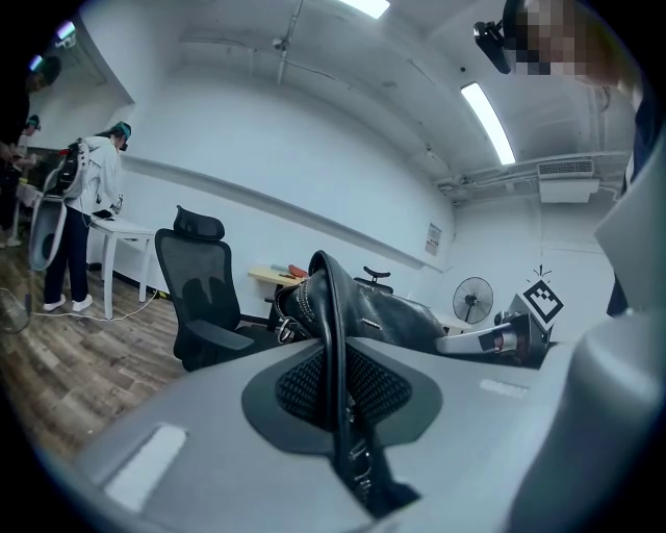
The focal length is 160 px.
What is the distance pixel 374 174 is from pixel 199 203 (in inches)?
85.92

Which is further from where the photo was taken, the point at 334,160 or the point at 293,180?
the point at 334,160

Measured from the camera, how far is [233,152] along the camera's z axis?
1.278 m

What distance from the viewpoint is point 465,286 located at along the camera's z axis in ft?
7.692

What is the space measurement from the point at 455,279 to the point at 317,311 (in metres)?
3.604

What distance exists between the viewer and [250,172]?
1.384 meters

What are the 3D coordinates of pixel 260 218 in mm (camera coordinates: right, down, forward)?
(-826, -507, 1606)

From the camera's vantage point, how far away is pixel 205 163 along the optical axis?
1180 mm

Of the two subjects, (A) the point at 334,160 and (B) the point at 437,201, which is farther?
(B) the point at 437,201

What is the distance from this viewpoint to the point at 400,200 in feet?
7.186

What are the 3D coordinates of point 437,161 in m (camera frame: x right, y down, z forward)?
(1.604, -1.603, 1.947)

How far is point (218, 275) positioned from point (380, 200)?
2.045 m

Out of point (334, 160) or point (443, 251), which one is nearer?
point (334, 160)

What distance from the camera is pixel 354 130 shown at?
5.803 feet

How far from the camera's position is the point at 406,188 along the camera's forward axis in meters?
2.224

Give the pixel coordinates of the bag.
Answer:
[343,311]

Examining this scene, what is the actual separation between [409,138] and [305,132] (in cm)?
149.9

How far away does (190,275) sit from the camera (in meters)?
0.589
